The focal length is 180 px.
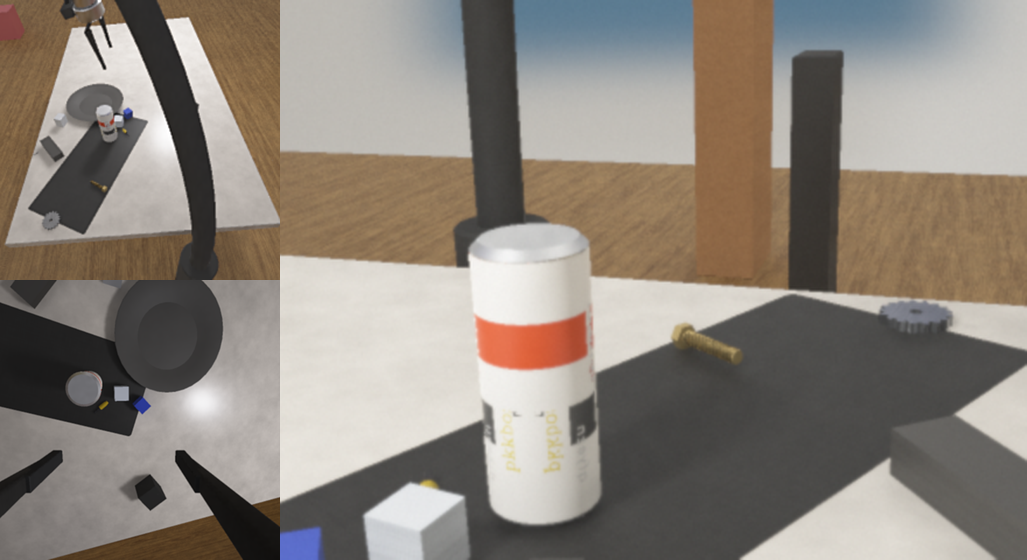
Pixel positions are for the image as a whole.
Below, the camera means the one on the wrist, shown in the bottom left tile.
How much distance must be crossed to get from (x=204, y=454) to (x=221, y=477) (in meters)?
0.10

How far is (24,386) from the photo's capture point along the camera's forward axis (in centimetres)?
36.9

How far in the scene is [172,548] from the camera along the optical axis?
1604 mm

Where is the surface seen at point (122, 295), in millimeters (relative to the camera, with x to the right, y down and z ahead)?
(-36, -253, 360)

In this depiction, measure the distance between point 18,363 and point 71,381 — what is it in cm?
18.6

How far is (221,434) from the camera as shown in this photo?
494 millimetres

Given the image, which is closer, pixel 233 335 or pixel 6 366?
pixel 6 366

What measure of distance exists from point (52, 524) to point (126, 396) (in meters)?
0.40

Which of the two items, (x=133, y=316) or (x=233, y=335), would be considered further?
(x=233, y=335)

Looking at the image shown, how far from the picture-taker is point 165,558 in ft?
5.32

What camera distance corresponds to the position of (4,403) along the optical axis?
1.214ft

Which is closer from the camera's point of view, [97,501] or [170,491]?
[97,501]

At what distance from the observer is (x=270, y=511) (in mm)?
1699

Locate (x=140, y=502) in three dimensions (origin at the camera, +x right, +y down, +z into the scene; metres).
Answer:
(0.002, 0.234, 0.506)

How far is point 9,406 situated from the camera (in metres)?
0.37

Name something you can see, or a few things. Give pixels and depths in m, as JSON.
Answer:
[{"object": "can", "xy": [84, 388], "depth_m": 0.266}, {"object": "cube", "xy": [121, 393], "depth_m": 0.383}, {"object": "block", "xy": [141, 404], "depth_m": 0.401}, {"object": "plug", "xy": [101, 406], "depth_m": 0.402}, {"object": "plate", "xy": [168, 333], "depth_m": 0.393}]

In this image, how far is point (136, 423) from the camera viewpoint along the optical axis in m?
0.44

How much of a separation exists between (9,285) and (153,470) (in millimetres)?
505
